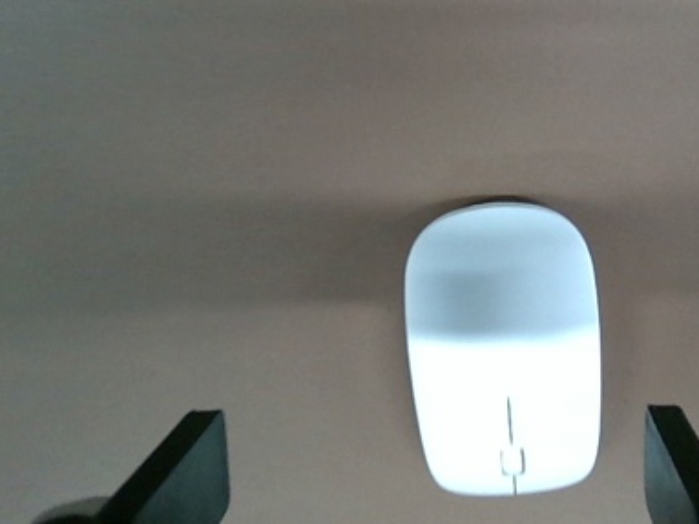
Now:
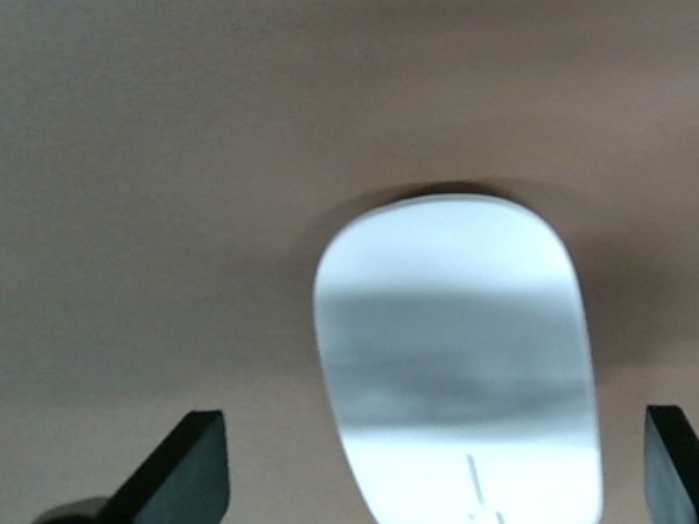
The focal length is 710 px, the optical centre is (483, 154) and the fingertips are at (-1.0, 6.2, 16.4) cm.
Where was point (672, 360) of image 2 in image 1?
[654, 344]
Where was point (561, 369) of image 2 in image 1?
[579, 343]
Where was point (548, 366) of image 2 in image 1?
[570, 340]
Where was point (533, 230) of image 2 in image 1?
[567, 233]
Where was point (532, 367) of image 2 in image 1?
[557, 341]
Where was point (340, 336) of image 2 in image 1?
[420, 308]
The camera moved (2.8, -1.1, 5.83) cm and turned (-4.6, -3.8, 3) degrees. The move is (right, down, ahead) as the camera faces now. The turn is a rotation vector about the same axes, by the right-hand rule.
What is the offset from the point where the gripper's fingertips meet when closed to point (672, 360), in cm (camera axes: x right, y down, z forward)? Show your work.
Match in image 1: (654, 344)
Lens distortion: small
Corrected for the turn = (654, 344) rotated by (4.6, 3.8, -3) degrees = (710, 277)
Disparity in y = 277 - 360 = -83 px
Pixels from centre = 277 - 154 = 123 px
Depth = (focal length × move down - pixels from centre × move ahead) / disparity = (710 × (-1.1) - 123 × 5.83) / (-83) = (-781 - 717.09) / (-83) = -1498.09 / (-83) = 18.0 cm
Right of the camera = (x - centre x) × depth / focal length = (672 - 483) × 18.0 / 710 = 4.8 cm
Down from the camera = (y - centre y) × depth / focal length = (360 - 154) × 18.0 / 710 = 5.2 cm
From the fingertips = (right, down, depth) - fingertips = (4.8, 5.2, 18.0) - (-1.0, 6.2, 16.4) = (5.8, -1.0, 1.6) cm
Between the fingers? no
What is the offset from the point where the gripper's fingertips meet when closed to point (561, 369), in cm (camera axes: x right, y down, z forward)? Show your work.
Match in image 1: (579, 343)
Lens distortion: small
Corrected for the turn = (579, 343) rotated by (4.6, 3.8, -3) degrees = (634, 278)
Disparity in y = 278 - 369 = -91 px
Pixels from centre = 278 - 154 = 124 px
Depth = (focal length × move down - pixels from centre × move ahead) / disparity = (710 × (-1.1) - 124 × 5.83) / (-91) = (-781 - 722.92) / (-91) = -1503.92 / (-91) = 16.5 cm
Right of the camera = (x - centre x) × depth / focal length = (561 - 483) × 16.5 / 710 = 1.8 cm
Down from the camera = (y - centre y) × depth / focal length = (369 - 154) × 16.5 / 710 = 5.0 cm
From the fingertips = (right, down, depth) - fingertips = (1.8, 5.0, 16.5) - (-1.0, 6.2, 16.4) = (2.8, -1.2, 0.1) cm
Between the fingers? maybe
